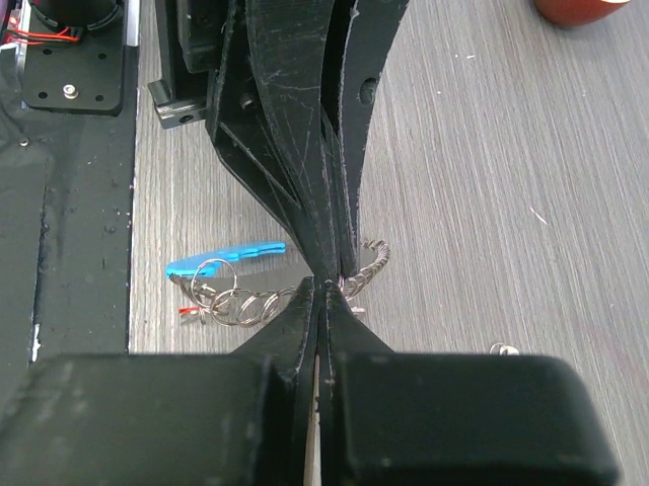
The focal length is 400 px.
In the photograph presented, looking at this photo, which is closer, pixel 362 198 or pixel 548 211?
pixel 362 198

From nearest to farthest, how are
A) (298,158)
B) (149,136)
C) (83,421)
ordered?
1. (83,421)
2. (298,158)
3. (149,136)

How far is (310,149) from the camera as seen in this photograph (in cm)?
13.1

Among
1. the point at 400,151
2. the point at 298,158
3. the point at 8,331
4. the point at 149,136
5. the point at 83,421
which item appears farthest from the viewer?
the point at 400,151

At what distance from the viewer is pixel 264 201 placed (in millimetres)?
174

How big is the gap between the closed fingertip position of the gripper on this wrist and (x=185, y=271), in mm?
182

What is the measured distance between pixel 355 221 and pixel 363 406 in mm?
127

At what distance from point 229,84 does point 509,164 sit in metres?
0.347

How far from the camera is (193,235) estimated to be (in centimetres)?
31.2

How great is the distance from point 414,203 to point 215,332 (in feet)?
0.671

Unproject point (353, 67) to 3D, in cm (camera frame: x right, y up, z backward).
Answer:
(0.8, 5.3, -12.0)

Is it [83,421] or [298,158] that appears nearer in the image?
[83,421]

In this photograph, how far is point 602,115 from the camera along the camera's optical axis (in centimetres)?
44.6

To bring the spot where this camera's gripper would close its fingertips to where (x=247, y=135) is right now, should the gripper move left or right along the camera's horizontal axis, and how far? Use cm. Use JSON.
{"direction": "left", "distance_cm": 2.8}

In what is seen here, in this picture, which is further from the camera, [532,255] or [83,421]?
[532,255]

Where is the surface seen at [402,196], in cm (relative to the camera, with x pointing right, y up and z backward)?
(6.9, 4.1, -36.2)

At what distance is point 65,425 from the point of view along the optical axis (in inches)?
1.21

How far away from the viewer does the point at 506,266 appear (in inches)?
14.47

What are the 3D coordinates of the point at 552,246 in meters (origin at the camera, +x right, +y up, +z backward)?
(0.221, -0.004, -0.385)

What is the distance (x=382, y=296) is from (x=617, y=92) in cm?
38.9

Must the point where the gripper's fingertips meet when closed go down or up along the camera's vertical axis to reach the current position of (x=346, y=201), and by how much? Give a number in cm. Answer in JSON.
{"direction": "up", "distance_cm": 3.3}

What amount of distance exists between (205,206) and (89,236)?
3.42 inches

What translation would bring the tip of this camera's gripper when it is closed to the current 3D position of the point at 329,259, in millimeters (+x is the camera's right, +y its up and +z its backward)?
(4, 11, -10)

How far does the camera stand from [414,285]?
342 millimetres

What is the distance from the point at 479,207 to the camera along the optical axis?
37.8cm

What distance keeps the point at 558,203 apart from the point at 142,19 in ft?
1.419

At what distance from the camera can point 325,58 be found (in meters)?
0.119
